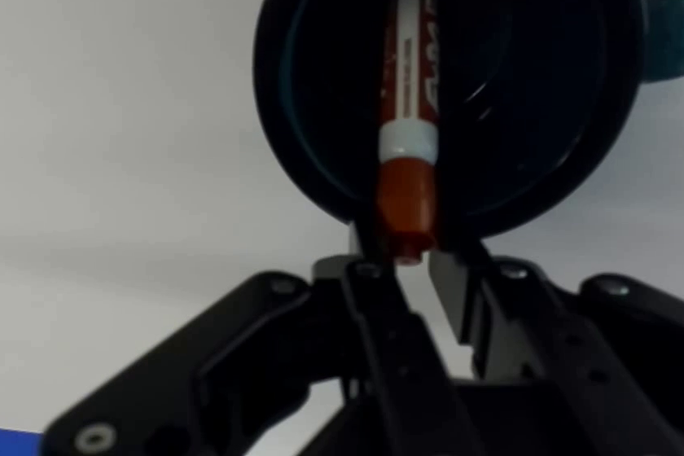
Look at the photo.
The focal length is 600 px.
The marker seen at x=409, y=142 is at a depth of 0.166m.
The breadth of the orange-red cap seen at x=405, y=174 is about 0.015m.
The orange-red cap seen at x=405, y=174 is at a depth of 0.163m.
